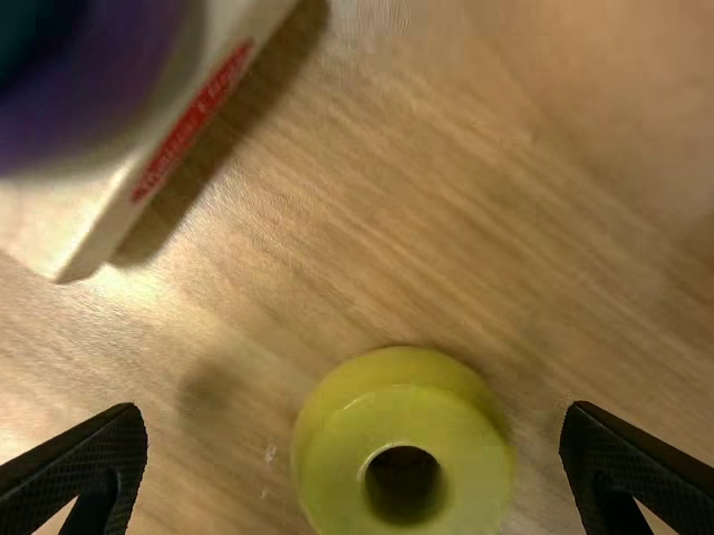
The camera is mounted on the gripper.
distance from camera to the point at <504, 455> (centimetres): 8.6
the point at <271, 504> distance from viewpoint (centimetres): 11.1
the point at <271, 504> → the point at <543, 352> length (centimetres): 7.8
